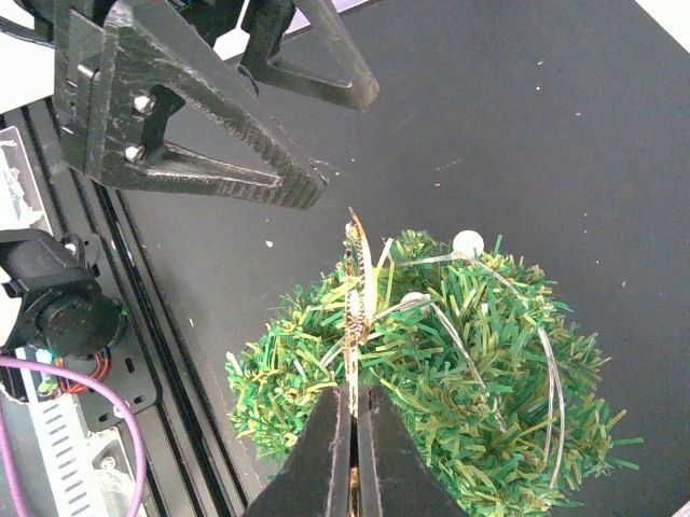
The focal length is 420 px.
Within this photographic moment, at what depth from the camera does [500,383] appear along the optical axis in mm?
166

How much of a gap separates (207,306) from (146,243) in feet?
0.34

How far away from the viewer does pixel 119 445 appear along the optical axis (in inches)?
15.45

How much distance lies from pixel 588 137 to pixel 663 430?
0.33m

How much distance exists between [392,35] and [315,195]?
493 millimetres

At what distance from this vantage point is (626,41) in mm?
544

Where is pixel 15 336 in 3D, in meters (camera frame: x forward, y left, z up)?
(0.299, 0.233, -0.055)

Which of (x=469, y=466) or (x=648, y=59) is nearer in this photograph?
(x=469, y=466)

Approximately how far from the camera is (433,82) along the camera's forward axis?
0.53 meters

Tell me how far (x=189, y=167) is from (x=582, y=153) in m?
0.49

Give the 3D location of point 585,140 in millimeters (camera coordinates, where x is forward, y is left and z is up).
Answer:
(498, -292, 142)

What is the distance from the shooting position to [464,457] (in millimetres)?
145

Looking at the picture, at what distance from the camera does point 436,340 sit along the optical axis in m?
0.18

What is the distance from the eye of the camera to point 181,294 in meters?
0.45

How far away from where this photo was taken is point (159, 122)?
0.14 metres

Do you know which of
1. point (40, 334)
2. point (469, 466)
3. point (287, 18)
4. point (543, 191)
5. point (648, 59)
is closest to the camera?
point (469, 466)

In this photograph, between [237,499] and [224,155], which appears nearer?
[237,499]

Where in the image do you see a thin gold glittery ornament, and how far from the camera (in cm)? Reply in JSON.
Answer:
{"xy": [357, 307], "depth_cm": 11.1}
